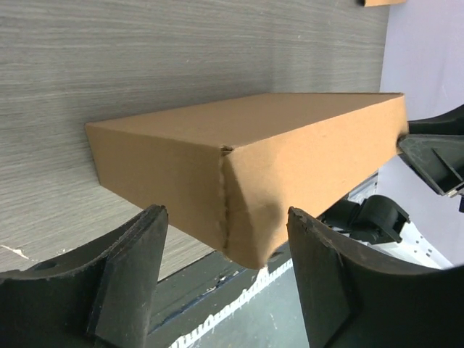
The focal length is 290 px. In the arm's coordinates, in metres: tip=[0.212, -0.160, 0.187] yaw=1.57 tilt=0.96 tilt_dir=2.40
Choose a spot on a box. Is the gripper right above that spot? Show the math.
Box: at (228, 164)
Spot straight below the gripper: (226, 210)
Gap right in the image ≈ -0.010 m
Gap up in the image ≈ 0.027 m
Image right, in the arm's axes = (cos(yaw), sin(yaw)) = (cos(1.57), sin(1.57)) = (0.001, 1.000)
Image up, in the arm's axes = (-sin(yaw), cos(yaw)) = (-1.000, 0.001)
Move = gap right × image right + gap up × image up = -0.010 × (0.001, 1.000) + 0.027 × (-1.000, 0.001) = (-0.027, -0.010) m
Goal = tip + move = (0.212, -0.160) + (-0.027, -0.010) = (0.185, -0.170) m
Distance to move = √((-0.027)² + (-0.010)²) = 0.029 m
Lined up (within 0.02 m)? 0.029 ≥ 0.02, so no
